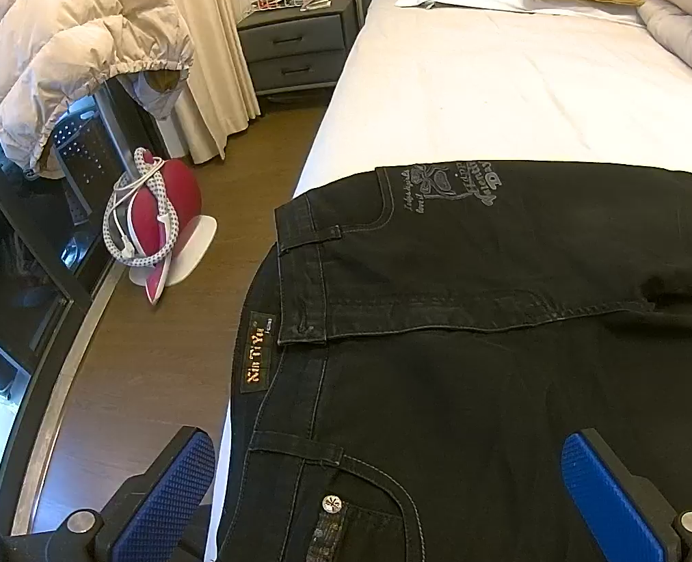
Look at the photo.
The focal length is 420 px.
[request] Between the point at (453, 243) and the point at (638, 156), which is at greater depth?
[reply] point at (638, 156)
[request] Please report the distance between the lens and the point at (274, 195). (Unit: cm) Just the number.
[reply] 137.7
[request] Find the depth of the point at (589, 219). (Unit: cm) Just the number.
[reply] 33.1
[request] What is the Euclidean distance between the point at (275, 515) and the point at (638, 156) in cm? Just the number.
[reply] 58.1
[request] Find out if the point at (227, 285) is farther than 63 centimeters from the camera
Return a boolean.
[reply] True
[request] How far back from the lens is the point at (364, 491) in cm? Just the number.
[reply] 18.1
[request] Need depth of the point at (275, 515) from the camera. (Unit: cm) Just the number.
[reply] 17.8
